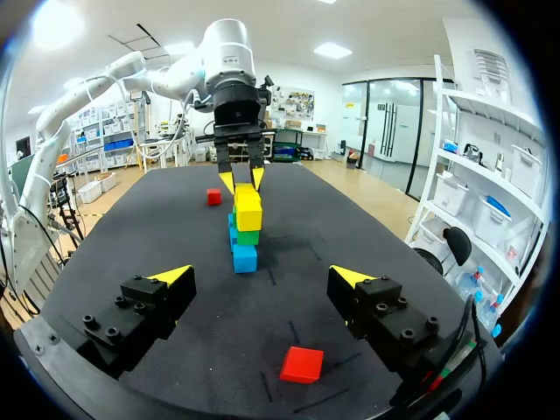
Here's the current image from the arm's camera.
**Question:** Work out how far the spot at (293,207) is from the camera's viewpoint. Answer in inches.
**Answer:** About 17.1 inches

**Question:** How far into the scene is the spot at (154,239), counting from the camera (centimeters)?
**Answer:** About 28.9 centimeters

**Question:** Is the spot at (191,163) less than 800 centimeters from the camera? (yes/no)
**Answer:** Yes

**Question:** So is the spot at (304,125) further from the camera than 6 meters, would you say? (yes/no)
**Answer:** No

